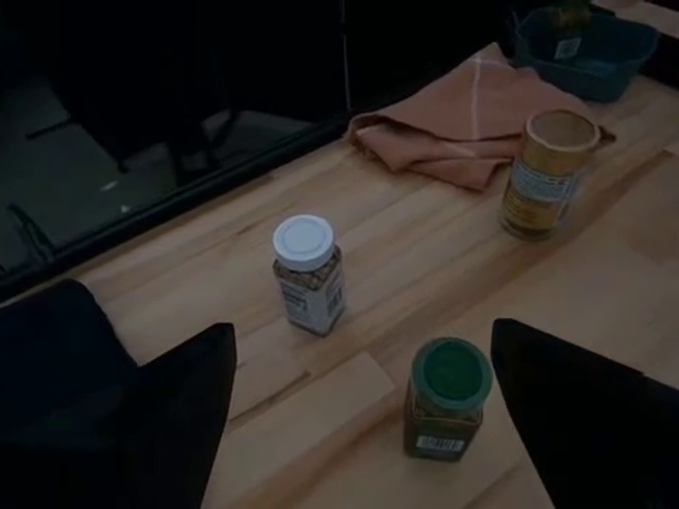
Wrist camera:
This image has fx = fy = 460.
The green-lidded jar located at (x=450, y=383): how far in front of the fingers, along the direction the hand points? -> The remaining forward travel before the fingers are even with the green-lidded jar located at (x=450, y=383) is 121 millimeters.
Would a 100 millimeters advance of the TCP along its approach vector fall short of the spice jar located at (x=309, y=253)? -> yes
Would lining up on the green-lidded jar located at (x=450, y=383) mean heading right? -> yes
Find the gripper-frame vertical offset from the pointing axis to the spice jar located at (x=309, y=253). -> The TCP, moving up or down in the gripper frame to center on the spice jar located at (x=309, y=253), needs to go 52 millimeters down.
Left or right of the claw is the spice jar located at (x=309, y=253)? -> To line up with the spice jar located at (x=309, y=253), the gripper must shift left.
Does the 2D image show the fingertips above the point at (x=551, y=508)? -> Yes.
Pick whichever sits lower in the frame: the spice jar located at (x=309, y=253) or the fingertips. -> The fingertips are lower in the frame.
